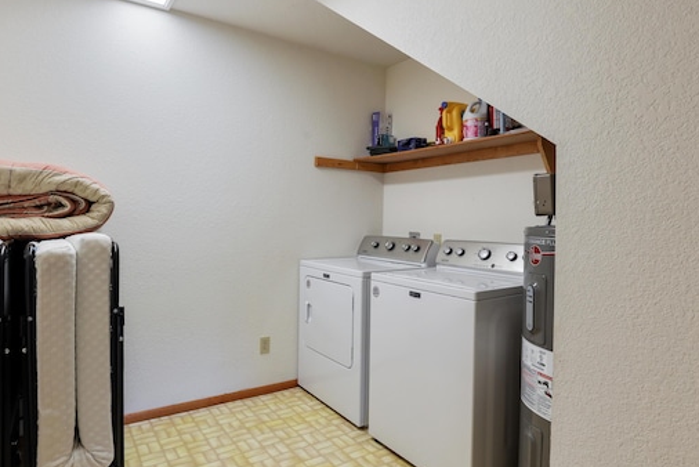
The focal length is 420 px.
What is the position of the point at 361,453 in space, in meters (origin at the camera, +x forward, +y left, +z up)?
(2.03, -0.05, -1.07)

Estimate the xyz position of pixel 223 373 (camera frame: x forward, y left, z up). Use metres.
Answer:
(2.53, 0.78, -0.86)

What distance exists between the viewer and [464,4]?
1.40 metres

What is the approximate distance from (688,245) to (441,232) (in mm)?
1799

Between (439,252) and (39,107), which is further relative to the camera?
(439,252)

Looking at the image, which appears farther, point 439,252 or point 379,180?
point 379,180

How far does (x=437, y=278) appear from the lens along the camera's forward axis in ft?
6.46

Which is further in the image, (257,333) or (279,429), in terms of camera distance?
(257,333)

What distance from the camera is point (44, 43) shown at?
197 centimetres

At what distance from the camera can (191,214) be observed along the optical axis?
2386mm

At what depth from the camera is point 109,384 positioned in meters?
1.38

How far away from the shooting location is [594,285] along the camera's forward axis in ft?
3.64

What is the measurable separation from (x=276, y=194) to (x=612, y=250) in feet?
6.54

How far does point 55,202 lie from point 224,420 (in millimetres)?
1450

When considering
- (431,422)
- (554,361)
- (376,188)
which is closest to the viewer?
(554,361)

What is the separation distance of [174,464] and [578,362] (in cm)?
173

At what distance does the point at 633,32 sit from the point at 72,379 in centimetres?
186

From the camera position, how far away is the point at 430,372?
183 centimetres

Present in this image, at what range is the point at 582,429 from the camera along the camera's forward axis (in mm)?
1132

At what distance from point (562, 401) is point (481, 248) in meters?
1.19

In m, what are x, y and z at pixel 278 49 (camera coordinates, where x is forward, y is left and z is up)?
(2.69, 0.47, 1.19)

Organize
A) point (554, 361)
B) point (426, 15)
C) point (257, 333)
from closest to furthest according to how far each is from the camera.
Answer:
point (554, 361) < point (426, 15) < point (257, 333)

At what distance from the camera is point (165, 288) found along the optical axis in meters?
2.31
